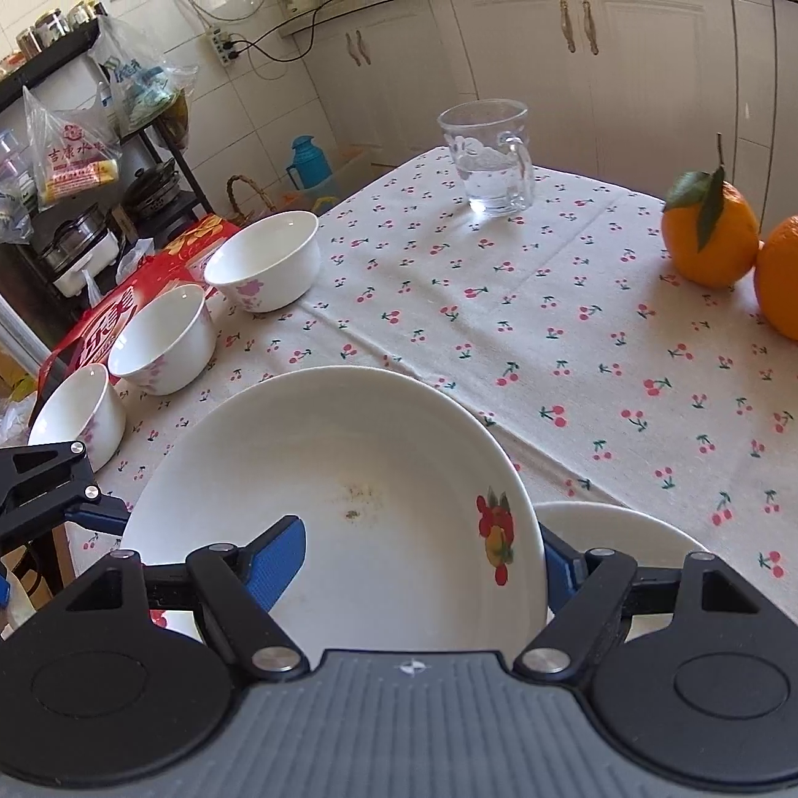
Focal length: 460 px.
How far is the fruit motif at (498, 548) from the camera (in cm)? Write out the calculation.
Actual span ~ 2.8 cm
Opposite edges: (492, 490), (502, 585)
Span in the image = sqrt((502 - 492)**2 + (585 - 490)**2) = 96 px
Distance from the camera = focal length * actual span / span in the image = 460 * 2.8 / 96 = 13.4 cm
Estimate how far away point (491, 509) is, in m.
0.130
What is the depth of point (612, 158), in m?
0.946
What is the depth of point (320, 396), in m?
0.166
